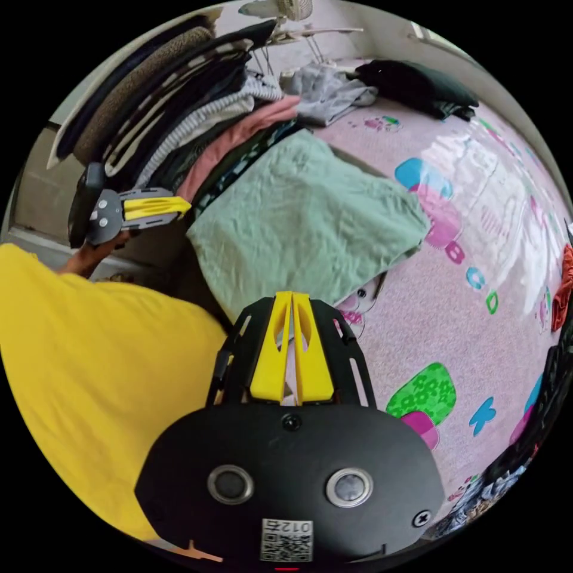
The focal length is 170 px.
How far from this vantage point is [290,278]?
290mm

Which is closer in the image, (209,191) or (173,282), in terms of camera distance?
(209,191)

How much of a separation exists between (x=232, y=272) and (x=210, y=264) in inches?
2.82

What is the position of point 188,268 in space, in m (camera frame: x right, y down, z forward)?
(-1.126, -0.272, 1.791)

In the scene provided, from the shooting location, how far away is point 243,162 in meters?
0.385

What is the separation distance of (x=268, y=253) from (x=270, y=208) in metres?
0.098

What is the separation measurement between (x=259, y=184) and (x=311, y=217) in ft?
0.536

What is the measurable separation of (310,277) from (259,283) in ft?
0.293

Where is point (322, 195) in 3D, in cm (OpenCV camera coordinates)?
(6.9, -17.7, 27.6)

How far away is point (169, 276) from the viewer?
6.417ft

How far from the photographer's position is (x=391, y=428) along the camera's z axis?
3.9cm

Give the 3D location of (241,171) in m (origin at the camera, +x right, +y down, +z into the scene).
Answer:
(-0.122, -0.340, 0.395)

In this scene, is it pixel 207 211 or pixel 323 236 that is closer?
pixel 323 236

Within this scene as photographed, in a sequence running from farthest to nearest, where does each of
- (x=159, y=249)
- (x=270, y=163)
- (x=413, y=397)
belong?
1. (x=159, y=249)
2. (x=270, y=163)
3. (x=413, y=397)

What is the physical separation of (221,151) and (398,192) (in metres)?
0.417

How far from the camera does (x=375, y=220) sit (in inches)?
10.08

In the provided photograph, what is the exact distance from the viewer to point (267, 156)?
355 mm

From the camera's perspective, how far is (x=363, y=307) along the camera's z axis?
0.320 m

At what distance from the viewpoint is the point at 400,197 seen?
0.252 metres

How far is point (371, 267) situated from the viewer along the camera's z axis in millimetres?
264

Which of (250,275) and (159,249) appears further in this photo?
(159,249)

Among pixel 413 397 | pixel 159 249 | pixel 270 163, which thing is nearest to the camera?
pixel 413 397

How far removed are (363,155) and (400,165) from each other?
111 millimetres
